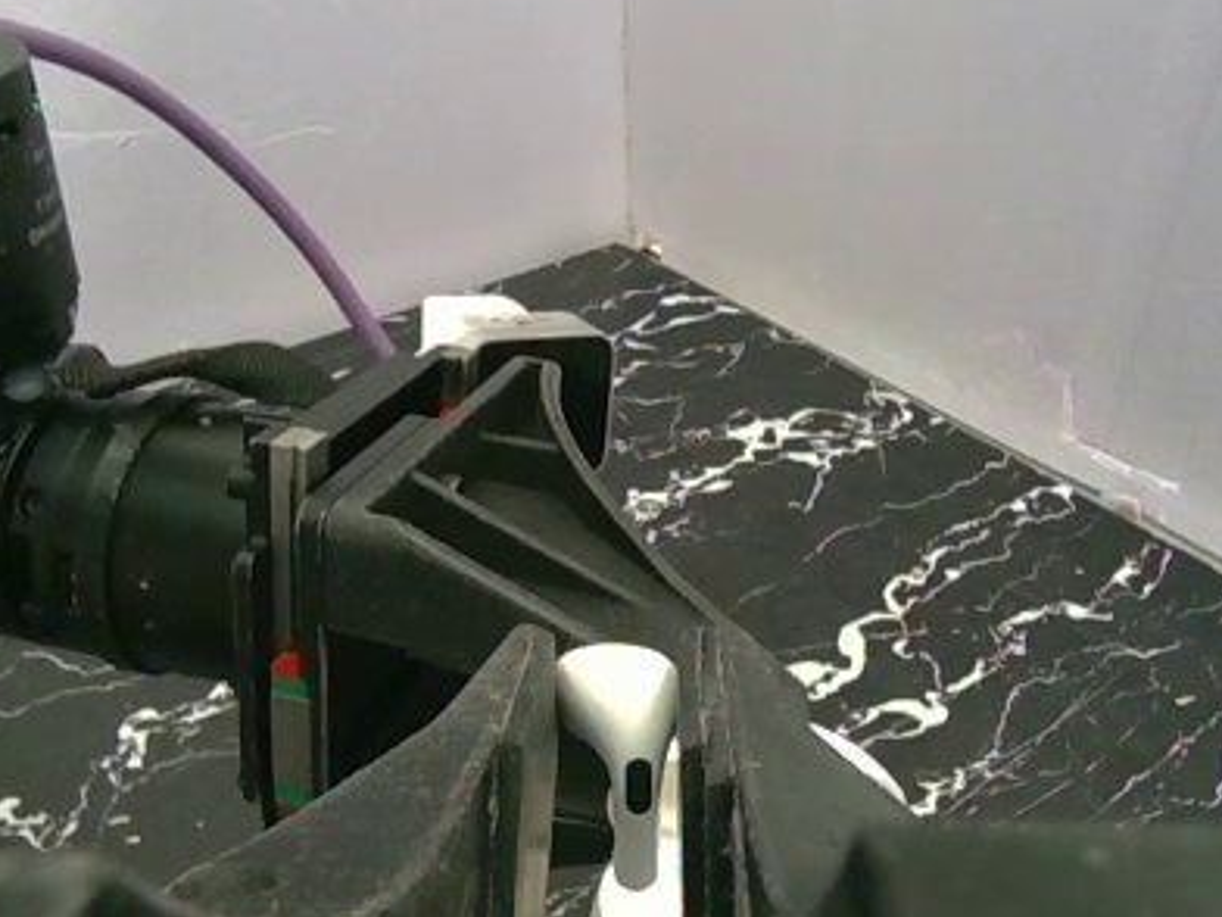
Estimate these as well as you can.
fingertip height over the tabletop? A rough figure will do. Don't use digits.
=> two hundred fifty millimetres
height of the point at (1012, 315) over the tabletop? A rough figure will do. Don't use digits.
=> fifty-three millimetres
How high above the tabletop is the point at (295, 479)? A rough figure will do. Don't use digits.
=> two hundred thirty-eight millimetres
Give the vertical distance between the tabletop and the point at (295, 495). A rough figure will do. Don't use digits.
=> two hundred thirty-five millimetres
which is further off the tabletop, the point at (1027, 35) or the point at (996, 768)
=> the point at (1027, 35)
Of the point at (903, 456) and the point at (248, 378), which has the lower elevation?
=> the point at (903, 456)
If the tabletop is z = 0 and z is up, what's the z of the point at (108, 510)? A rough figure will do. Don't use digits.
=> two hundred fourteen millimetres
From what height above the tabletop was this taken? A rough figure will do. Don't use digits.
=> three hundred fifty-one millimetres
